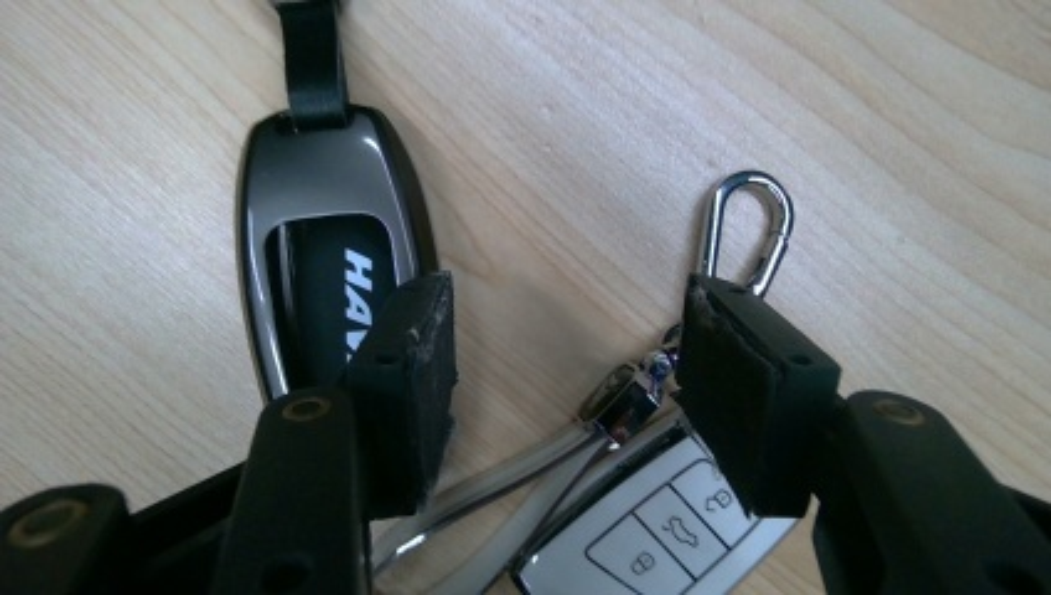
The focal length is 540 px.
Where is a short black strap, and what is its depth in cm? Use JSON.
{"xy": [316, 80], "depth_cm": 10.8}
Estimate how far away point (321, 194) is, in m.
0.109
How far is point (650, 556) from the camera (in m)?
0.113
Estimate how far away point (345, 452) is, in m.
0.061
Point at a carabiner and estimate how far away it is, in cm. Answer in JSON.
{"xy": [779, 204], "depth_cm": 13.0}
